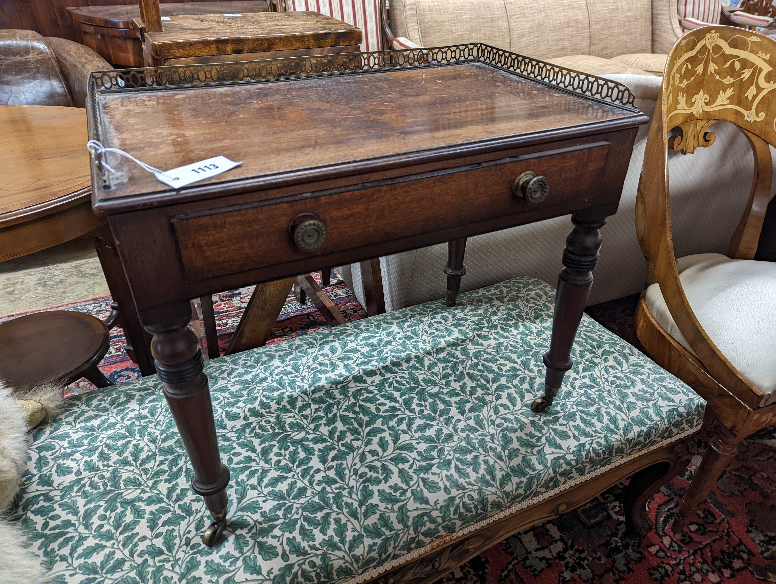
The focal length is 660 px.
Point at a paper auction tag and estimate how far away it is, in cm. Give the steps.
Position in the image: (195, 171)
Opposite edges: (160, 180), (241, 161)
Size in pixels = √((241 − 160)² + (180 − 161)²) = 83 px
Real size ≈ 8.1 cm
Distance from the camera = focal length × real size ÷ size in pixels = 660 × 8.1 ÷ 83 = 64.4 cm
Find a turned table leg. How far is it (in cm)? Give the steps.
Position in the image: (192, 414)
Opposite edges: (168, 323), (217, 542)
Size in pixels = √((217 − 168)² + (542 − 323)²) = 224 px
Real size ≈ 24.5 cm
Distance from the camera = focal length × real size ÷ size in pixels = 660 × 24.5 ÷ 224 = 72.2 cm
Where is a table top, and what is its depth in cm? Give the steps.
Position in the image: (333, 122)
Opposite edges: (100, 138), (628, 95)
Size in pixels = √((628 − 100)² + (138 − 95)²) = 530 px
Real size ≈ 64.5 cm
Distance from the camera = focal length × real size ÷ size in pixels = 660 × 64.5 ÷ 530 = 80.3 cm
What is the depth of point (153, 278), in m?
0.64
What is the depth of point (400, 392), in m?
1.00
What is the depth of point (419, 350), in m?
1.09
